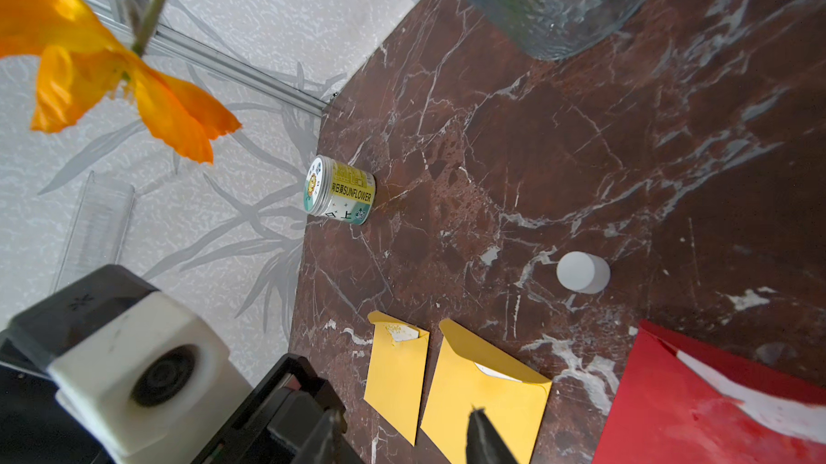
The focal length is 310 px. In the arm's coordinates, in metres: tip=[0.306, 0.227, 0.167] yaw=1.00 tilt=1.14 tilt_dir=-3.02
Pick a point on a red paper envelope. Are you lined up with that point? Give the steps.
Red paper envelope: pixel (730, 451)
Going straight down, the gripper lands at: (619, 391)
Offset right in the picture ≈ 0.042 m
Offset up in the picture ≈ -0.021 m
Picture right, in the arm's axes = (cos(yaw), sin(yaw)) = (cos(1.00), sin(1.00)) = (0.540, 0.841)
Picture up, in the arm's axes = (-sin(yaw), cos(yaw)) = (-0.841, 0.540)
Move = offset right × picture right + offset up × picture up = 0.042 × (0.540, 0.841) + (-0.021) × (-0.841, 0.540) = (0.040, 0.024) m
Goal = tip + move = (0.306, 0.227) + (0.040, 0.024) = (0.346, 0.251) m
Length of the move = √(0.040² + 0.024²) = 0.047 m
Lined up (within 0.02 m)? 0.047 ≥ 0.02, so no
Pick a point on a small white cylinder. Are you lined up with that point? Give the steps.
Small white cylinder: pixel (582, 269)
Going straight down, the gripper lands at: (619, 391)
Offset right in the picture ≈ -0.001 m
Offset up in the picture ≈ 0.066 m
Picture right, in the arm's axes = (cos(yaw), sin(yaw)) = (cos(1.00), sin(1.00)) = (0.540, 0.841)
Picture up, in the arm's axes = (-sin(yaw), cos(yaw)) = (-0.841, 0.540)
Move = offset right × picture right + offset up × picture up = -0.001 × (0.540, 0.841) + 0.066 × (-0.841, 0.540) = (-0.056, 0.035) m
Goal = tip + move = (0.306, 0.227) + (-0.056, 0.035) = (0.250, 0.262) m
Length of the move = √((-0.056)² + 0.035²) = 0.066 m
Lined up (within 0.02 m)? 0.066 ≥ 0.02, so no
